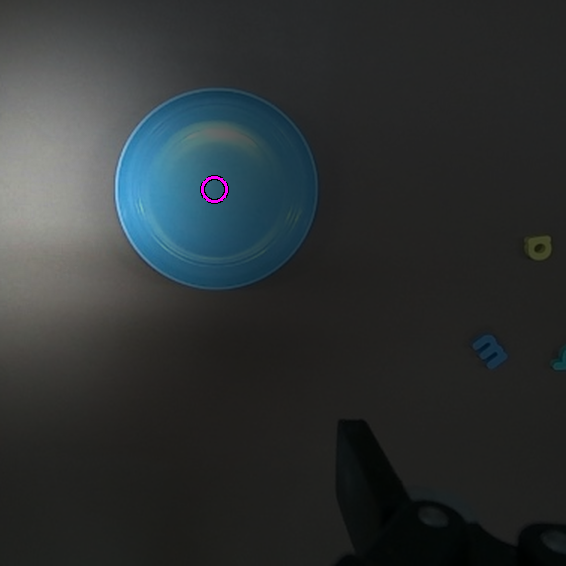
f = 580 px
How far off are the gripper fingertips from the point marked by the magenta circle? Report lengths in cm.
I estimate 42.4cm.
